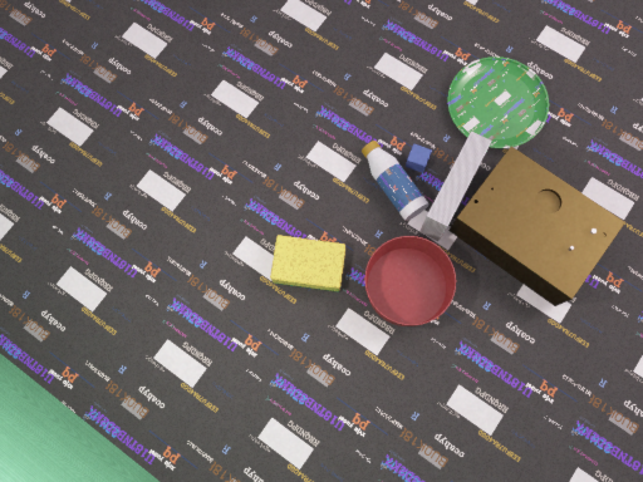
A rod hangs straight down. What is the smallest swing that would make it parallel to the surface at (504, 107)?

90°

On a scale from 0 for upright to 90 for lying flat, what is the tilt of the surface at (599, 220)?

90°

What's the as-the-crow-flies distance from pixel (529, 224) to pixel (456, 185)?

123 millimetres

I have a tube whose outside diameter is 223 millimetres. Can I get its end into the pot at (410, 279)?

no

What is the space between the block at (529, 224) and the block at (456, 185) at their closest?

6 millimetres

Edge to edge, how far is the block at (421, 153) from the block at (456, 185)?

40 millimetres

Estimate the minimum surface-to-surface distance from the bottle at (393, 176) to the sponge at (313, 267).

104 millimetres

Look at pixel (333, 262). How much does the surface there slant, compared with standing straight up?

90°

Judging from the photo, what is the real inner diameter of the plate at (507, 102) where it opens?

163 millimetres

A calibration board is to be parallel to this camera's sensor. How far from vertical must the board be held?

75°

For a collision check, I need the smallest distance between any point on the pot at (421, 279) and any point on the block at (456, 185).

24 millimetres

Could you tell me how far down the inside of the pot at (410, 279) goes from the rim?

54 millimetres

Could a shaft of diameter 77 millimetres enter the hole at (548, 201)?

no

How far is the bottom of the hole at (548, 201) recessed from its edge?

8 millimetres

